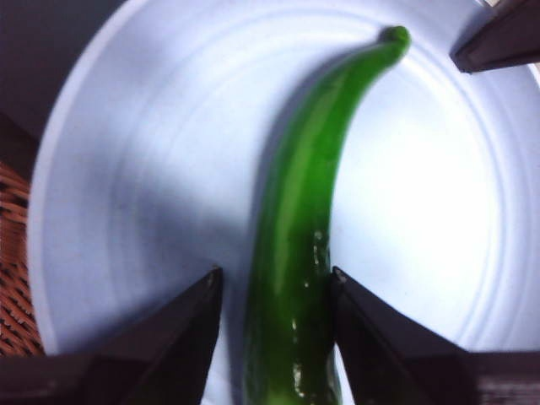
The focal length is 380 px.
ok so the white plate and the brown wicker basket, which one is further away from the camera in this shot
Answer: brown wicker basket
